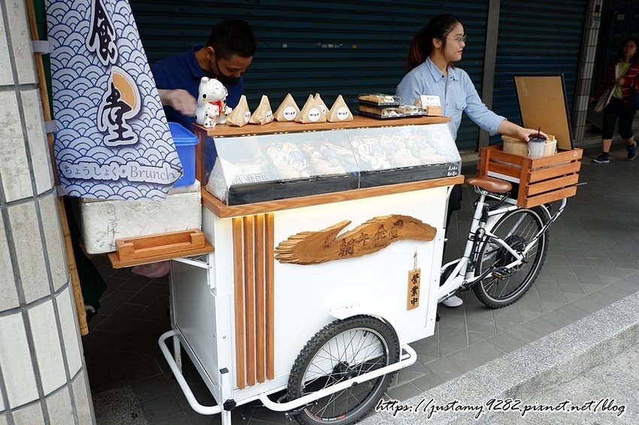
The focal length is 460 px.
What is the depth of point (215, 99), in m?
1.473
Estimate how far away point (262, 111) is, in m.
1.582
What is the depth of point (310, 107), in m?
1.514
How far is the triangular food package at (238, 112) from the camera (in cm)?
142.4
